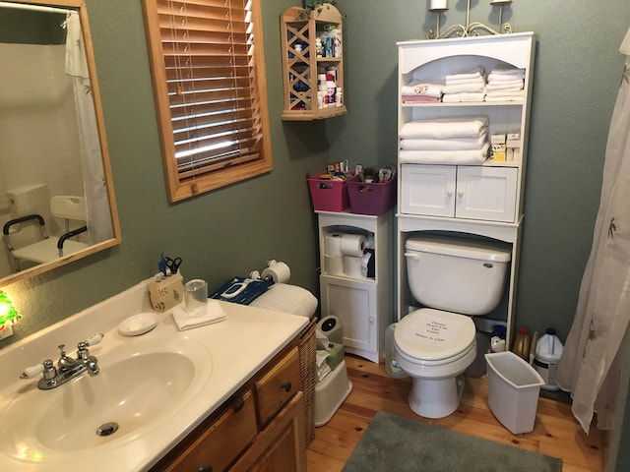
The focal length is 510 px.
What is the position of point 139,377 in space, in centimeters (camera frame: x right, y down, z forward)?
(-51, 41, 148)

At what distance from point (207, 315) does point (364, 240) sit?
1.19 meters

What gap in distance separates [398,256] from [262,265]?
71 cm

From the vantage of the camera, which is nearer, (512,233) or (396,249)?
(512,233)

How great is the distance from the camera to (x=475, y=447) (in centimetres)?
214

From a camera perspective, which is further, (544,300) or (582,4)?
(544,300)

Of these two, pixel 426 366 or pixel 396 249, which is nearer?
pixel 426 366

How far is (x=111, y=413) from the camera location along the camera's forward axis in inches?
55.0

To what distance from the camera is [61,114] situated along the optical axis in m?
1.42

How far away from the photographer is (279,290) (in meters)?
2.09

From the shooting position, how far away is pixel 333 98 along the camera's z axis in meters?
2.43

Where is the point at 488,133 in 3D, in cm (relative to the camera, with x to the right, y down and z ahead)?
(80, -48, 236)

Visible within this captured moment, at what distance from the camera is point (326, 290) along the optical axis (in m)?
2.76

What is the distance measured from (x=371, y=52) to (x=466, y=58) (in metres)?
0.47

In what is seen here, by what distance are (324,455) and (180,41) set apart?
5.65 feet

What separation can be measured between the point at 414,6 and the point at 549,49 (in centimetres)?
64

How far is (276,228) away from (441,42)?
1.09 m

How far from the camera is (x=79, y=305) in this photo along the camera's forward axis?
1515 mm

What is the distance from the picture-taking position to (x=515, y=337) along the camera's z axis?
2600mm

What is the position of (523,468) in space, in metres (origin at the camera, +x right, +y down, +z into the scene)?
(0.82, 0.92, 2.02)

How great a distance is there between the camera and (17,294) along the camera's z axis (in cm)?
134
